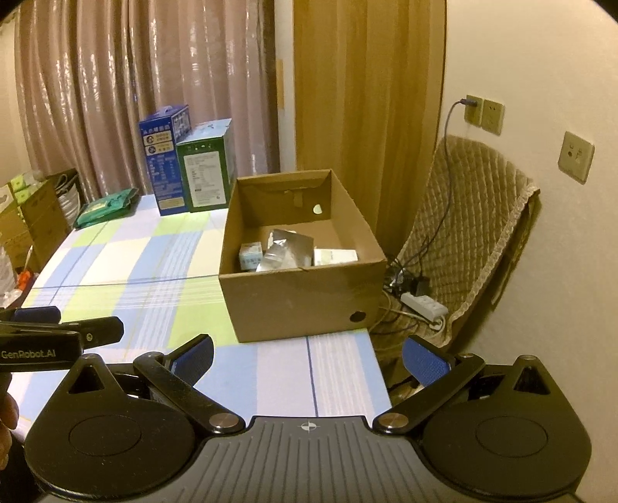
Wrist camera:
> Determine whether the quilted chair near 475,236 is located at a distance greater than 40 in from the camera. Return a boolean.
false
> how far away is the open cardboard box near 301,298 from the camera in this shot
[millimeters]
The camera is 374 mm from the open cardboard box near 301,298.
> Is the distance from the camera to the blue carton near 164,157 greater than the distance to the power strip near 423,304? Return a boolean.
false
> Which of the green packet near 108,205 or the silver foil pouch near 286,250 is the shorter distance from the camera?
The silver foil pouch is closest.
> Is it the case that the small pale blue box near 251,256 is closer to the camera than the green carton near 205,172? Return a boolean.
true
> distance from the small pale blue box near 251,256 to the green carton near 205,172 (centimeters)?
About 36.0 cm.
